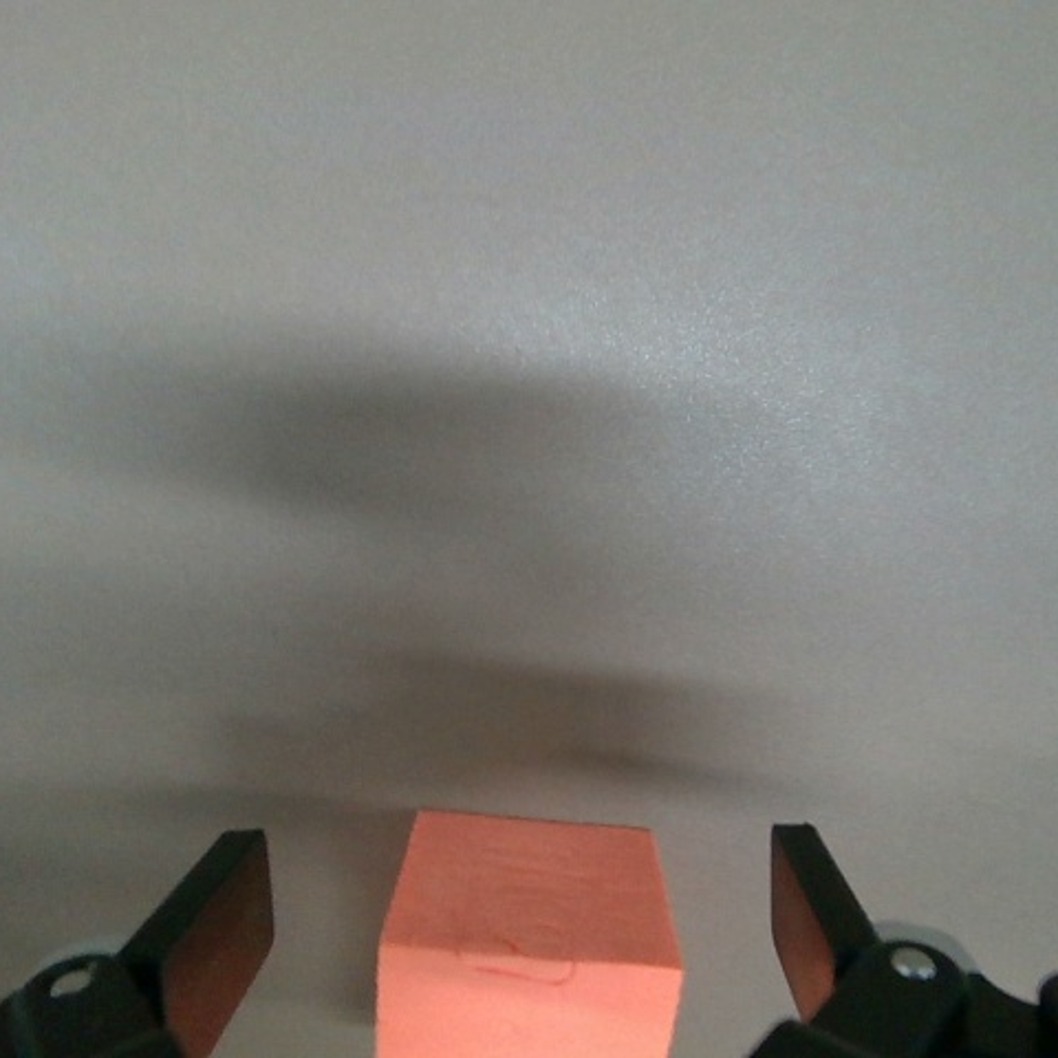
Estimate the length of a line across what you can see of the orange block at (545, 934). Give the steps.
True size ~ 6.3 cm
Edges: (382, 934), (675, 934)
Size in the image = 675 - 382 = 293 px
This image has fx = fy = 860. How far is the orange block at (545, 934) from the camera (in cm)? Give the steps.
Distance = focal length * true size / size in the image = 860 * 6.3 / 293 = 18.5 cm
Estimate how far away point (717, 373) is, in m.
0.209
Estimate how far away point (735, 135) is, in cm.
20.2
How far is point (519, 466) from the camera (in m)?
0.210
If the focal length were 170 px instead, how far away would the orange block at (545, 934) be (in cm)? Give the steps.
Distance = focal length * true size / size in the image = 170 * 6.3 / 293 = 3.7 cm
